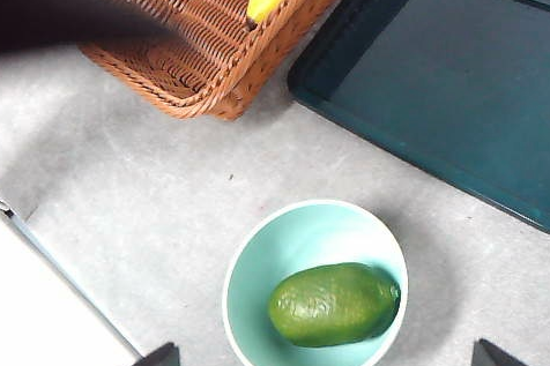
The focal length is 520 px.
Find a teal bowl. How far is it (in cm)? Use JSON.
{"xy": [245, 329], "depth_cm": 33.1}
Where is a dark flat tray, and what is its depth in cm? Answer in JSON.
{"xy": [502, 86], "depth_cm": 37.9}
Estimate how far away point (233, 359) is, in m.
0.379
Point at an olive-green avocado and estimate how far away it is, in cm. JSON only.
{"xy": [331, 301], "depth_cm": 31.4}
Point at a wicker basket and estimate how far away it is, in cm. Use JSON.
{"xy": [214, 38], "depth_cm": 48.7}
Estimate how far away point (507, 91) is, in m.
0.376
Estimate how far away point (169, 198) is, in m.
0.449
